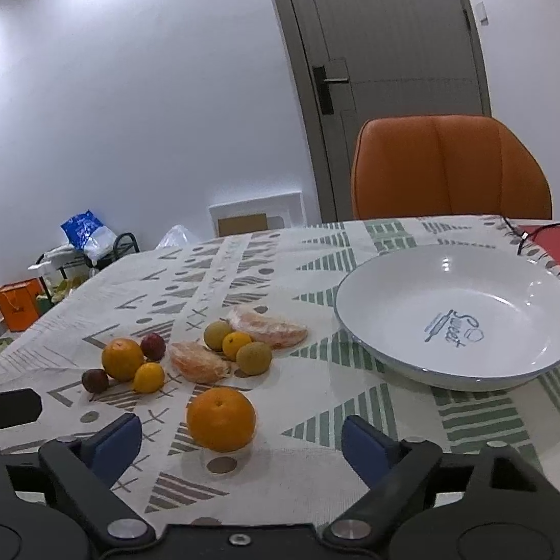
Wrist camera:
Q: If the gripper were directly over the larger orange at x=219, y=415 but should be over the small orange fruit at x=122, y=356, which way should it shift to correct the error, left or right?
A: left
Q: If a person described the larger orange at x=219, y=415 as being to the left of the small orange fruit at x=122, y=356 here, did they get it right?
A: no
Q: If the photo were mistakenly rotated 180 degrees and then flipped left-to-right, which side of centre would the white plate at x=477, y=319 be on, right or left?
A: right
